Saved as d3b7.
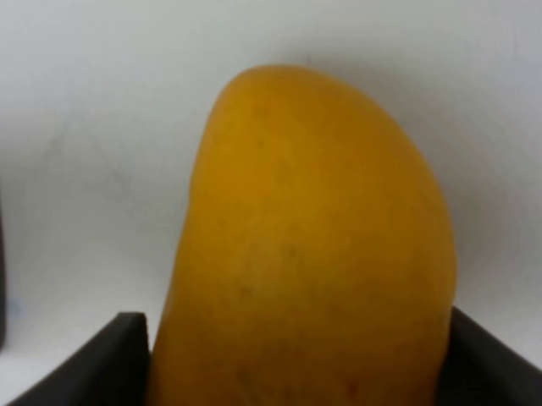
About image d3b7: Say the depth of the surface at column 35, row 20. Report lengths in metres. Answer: 0.139 m
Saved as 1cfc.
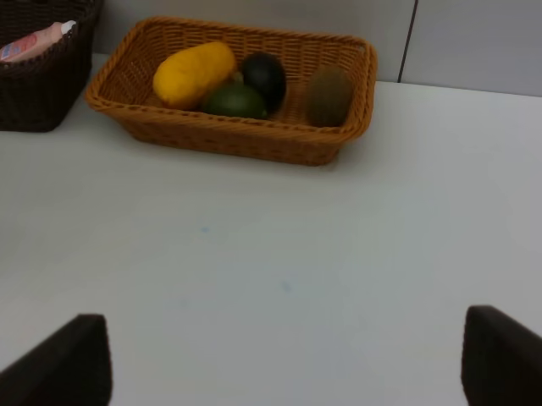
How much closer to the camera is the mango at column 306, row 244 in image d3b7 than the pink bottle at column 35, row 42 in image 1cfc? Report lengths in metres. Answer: 0.529 m
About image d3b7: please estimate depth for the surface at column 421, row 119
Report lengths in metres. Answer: 0.139 m
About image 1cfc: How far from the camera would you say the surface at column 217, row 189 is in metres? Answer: 0.528 m
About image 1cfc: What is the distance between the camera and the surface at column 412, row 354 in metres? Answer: 0.403 m
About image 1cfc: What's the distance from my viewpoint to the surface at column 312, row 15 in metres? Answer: 0.637 m
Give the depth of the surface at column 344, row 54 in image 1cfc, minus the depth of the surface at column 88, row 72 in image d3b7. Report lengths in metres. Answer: 0.494 m
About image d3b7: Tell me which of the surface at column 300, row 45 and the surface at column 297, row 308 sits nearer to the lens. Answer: the surface at column 297, row 308
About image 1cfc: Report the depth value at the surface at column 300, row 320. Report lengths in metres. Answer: 0.423 m
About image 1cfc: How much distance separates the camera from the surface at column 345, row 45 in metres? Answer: 0.630 m
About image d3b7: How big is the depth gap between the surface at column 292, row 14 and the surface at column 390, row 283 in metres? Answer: 0.051 m
